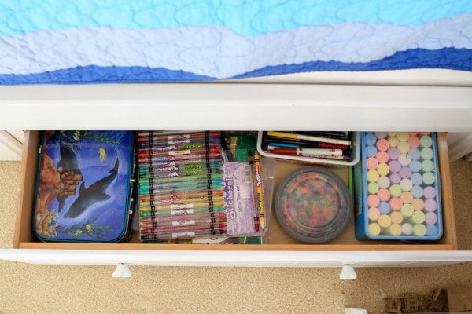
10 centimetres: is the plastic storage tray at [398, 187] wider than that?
Yes
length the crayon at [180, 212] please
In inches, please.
Roughly 6.6 inches
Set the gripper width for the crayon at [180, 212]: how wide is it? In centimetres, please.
Roughly 1.1 centimetres
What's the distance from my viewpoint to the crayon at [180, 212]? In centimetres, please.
Roughly 152.0 centimetres
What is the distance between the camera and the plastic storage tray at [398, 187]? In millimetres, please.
Roughly 1523 millimetres
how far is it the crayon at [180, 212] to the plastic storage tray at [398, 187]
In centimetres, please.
Roughly 42.5 centimetres
